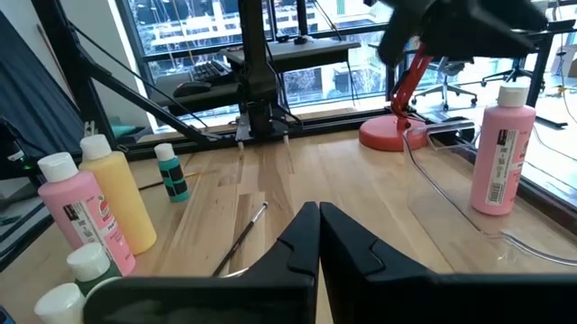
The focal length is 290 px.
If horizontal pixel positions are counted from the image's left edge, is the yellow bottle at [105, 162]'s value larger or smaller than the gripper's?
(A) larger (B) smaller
(B) smaller
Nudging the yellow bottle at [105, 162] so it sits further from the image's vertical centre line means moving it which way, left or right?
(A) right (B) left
(B) left
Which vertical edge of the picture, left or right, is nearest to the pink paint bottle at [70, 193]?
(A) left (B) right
(A) left
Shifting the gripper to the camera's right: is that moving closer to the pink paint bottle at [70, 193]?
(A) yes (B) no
(B) no
